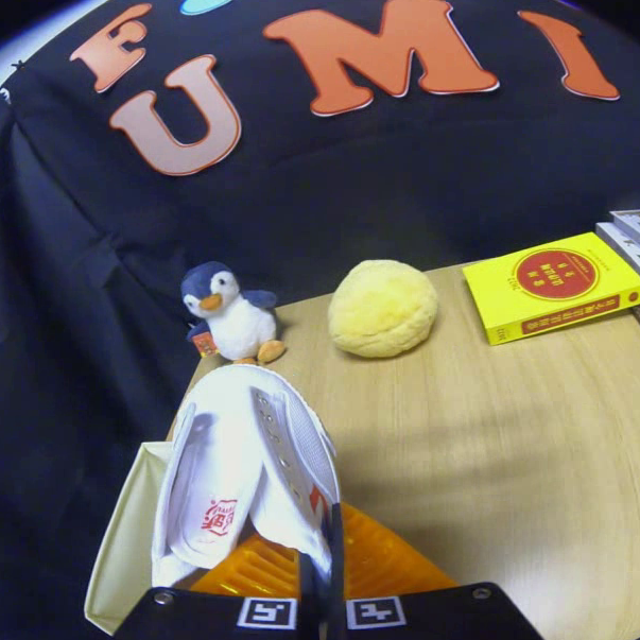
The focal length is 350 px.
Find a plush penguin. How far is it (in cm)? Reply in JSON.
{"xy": [234, 313], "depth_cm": 55.4}
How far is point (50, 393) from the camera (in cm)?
63.8
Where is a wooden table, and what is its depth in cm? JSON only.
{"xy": [585, 456], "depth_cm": 28.5}
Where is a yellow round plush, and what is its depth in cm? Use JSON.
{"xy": [383, 308], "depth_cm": 44.0}
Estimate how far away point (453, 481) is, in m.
0.336
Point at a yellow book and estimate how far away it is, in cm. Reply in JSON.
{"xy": [552, 284], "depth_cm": 40.9}
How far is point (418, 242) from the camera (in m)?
0.648
